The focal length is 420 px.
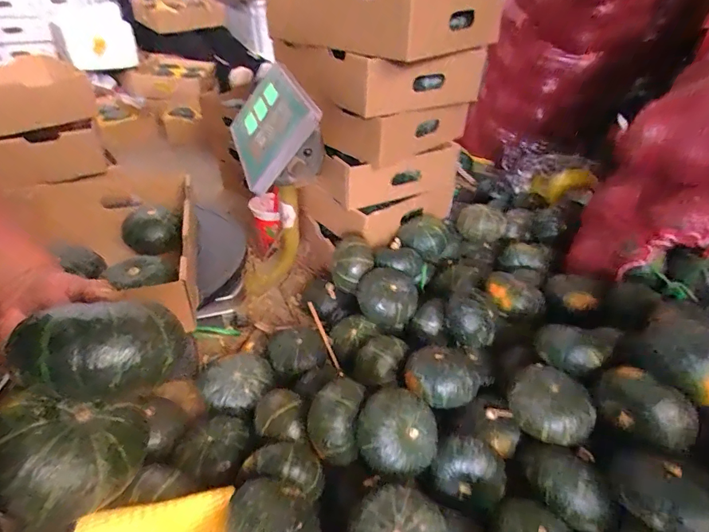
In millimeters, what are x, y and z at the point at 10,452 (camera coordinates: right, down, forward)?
(-208, 112, 251)

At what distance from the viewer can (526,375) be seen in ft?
1.663

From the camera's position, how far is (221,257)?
859mm

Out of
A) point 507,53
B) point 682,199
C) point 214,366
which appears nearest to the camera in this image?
point 214,366

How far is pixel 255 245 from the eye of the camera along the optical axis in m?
0.978

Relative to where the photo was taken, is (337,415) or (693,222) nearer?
(337,415)

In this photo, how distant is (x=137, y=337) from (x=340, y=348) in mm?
429

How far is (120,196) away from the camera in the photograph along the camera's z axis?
831 millimetres

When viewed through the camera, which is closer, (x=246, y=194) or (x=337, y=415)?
(x=337, y=415)

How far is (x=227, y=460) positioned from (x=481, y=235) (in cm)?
65.8

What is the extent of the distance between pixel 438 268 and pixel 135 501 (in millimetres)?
594

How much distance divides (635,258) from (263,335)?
2.040 ft

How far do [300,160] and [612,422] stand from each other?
20.42 inches

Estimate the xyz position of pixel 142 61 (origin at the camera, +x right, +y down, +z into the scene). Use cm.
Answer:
(-100.4, -97.0, 197.0)

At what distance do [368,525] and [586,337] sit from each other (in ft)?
1.143

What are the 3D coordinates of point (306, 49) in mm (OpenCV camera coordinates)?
(-88, -397, 762)

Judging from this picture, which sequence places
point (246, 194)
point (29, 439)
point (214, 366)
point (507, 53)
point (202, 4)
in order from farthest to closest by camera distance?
point (202, 4)
point (246, 194)
point (507, 53)
point (214, 366)
point (29, 439)

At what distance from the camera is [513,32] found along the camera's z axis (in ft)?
3.127

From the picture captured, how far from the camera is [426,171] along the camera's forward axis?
0.851 metres

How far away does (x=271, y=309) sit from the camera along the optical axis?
80.8 centimetres

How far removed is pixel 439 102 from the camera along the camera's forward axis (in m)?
0.738

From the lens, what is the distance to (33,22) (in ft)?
5.477

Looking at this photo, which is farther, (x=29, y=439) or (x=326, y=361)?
(x=326, y=361)
